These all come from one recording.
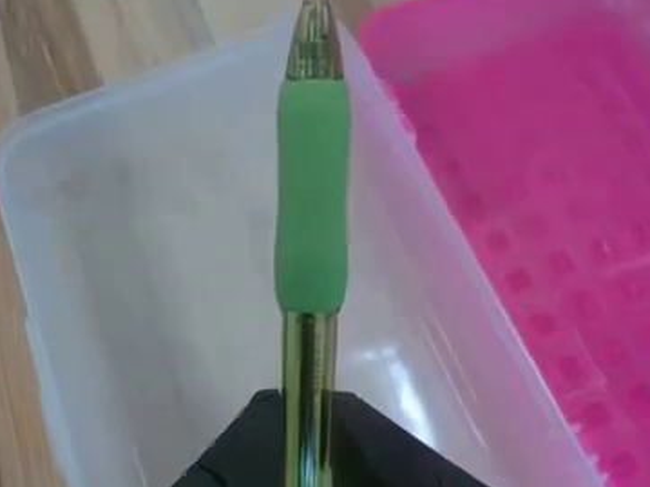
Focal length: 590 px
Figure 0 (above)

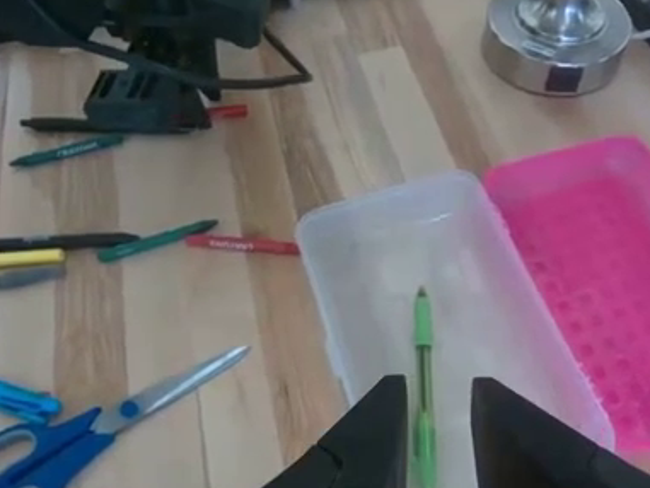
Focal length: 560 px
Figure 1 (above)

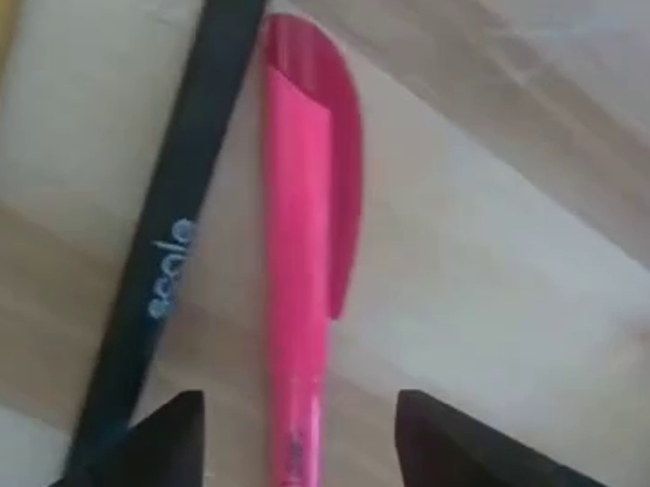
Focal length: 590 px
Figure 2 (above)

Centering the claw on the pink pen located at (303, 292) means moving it 0.000m left and 0.022m up.
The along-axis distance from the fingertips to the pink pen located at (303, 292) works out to 0.007m.
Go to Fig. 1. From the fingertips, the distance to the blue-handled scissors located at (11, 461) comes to 0.328m.
